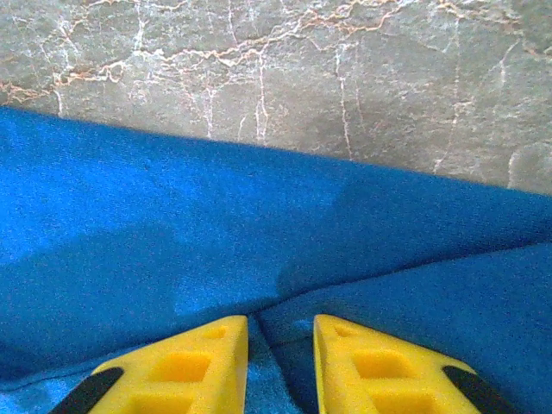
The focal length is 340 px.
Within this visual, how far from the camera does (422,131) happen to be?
8.8 centimetres

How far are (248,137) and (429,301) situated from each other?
0.065 metres

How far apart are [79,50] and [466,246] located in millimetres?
127

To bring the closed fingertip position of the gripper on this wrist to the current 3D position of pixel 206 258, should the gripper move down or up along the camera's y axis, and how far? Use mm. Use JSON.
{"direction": "up", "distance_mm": 19}

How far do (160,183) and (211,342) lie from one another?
49mm

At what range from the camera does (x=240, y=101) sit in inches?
3.85

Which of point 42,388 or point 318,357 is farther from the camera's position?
point 42,388

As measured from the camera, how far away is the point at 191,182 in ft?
0.319

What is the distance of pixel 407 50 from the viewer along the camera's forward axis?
0.281 ft

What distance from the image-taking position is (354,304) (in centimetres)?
8.5

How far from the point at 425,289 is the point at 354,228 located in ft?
0.073

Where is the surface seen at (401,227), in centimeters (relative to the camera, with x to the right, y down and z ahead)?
(3.1, 0.6, 8.6)

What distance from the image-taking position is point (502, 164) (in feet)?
0.280

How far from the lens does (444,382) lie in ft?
0.194

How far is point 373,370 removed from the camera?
0.072 metres

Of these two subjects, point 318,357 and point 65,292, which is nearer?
point 318,357

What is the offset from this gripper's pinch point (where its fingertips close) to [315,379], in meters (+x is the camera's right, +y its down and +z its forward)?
(0.010, 0.014, 0.000)

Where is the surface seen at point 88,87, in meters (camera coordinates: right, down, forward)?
(-0.062, -0.038, 0.108)

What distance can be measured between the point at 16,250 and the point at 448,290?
0.134m

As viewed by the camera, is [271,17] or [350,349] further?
[271,17]

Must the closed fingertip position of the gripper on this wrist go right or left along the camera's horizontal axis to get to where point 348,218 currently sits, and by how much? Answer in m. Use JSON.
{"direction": "right", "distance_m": 0.018}

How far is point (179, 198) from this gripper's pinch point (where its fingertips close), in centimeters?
4.7

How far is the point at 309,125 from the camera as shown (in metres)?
0.095

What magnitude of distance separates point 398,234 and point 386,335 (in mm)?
25

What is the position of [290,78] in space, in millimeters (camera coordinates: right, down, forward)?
(3, -35, 94)
